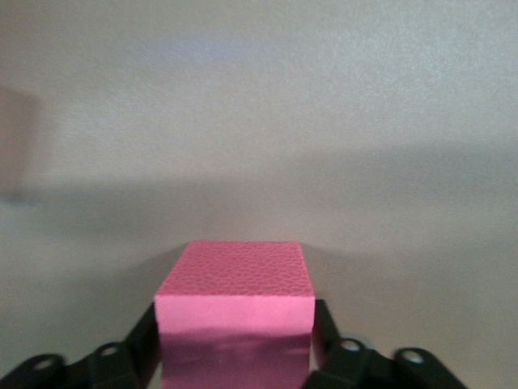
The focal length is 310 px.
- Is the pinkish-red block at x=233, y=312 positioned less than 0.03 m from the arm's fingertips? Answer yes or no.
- no
